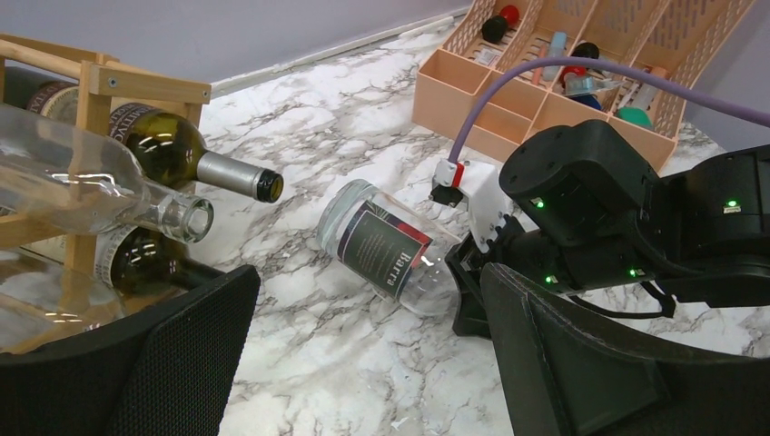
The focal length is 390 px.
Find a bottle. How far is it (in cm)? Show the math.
Location: (386, 242)
Edge pixels: (372, 287), (416, 215)
Size in the image = √((416 - 372)² + (287 - 215)²) = 84 px
Physical size ≈ 8.6 cm
Depth = focal length · physical size / size in the image = 390 · 8.6 / 84 = 39.9 cm
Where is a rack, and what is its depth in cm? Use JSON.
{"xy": [666, 34], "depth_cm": 59.8}
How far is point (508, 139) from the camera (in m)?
0.552
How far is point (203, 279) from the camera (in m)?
0.357
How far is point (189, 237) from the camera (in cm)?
24.0
